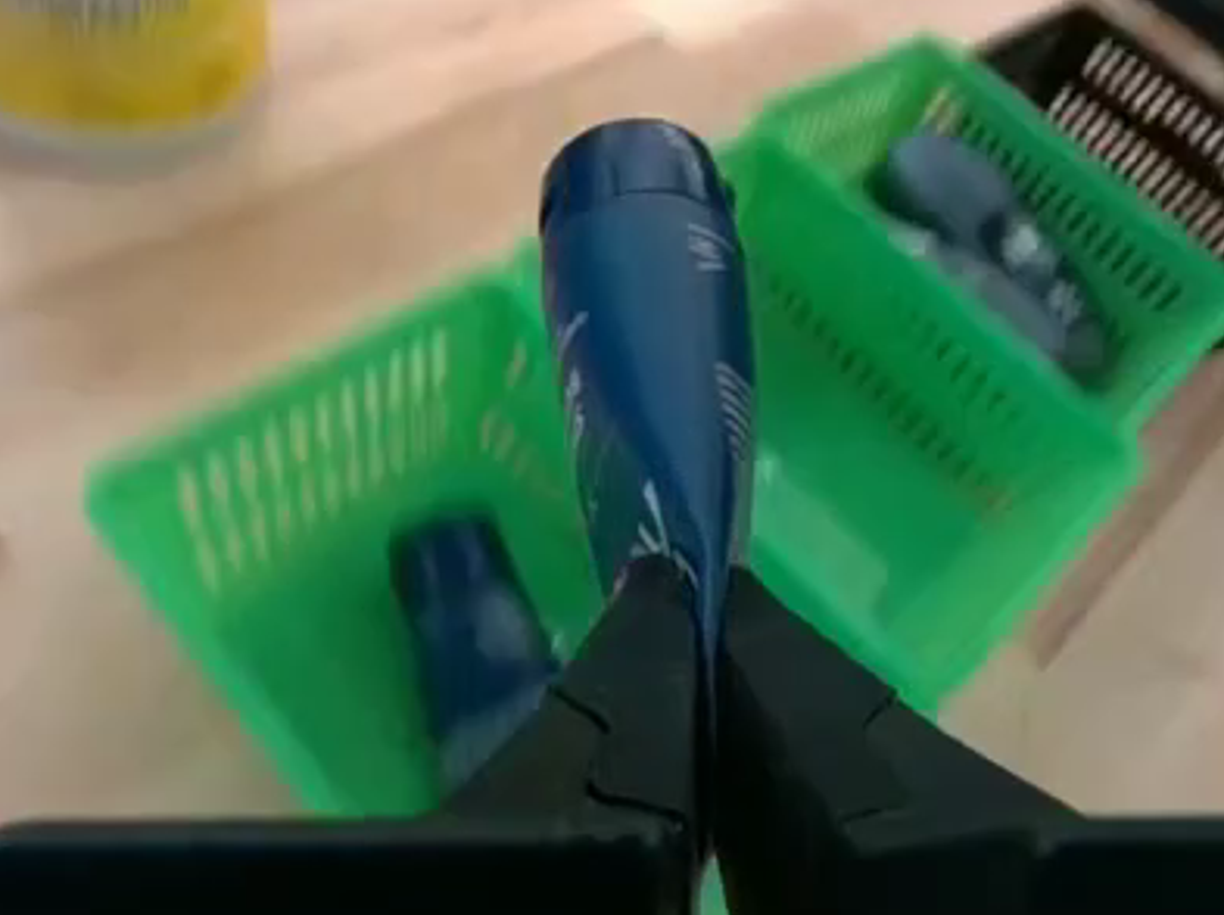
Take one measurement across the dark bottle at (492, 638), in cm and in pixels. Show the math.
Actual span ≈ 3.0 cm
Edges: (415, 660), (541, 625)
Apparent span = √((541 - 415)² + (660 - 625)²) = 131 px
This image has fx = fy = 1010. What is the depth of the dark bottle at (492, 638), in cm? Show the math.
Distance = focal length × actual span / apparent span = 1010 × 3.0 / 131 = 23.1 cm
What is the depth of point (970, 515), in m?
0.33
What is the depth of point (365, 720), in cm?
24.4
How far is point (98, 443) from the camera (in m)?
0.26
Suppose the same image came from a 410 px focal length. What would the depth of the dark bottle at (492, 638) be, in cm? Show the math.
Distance = focal length × actual span / apparent span = 410 × 3.0 / 131 = 9.4 cm
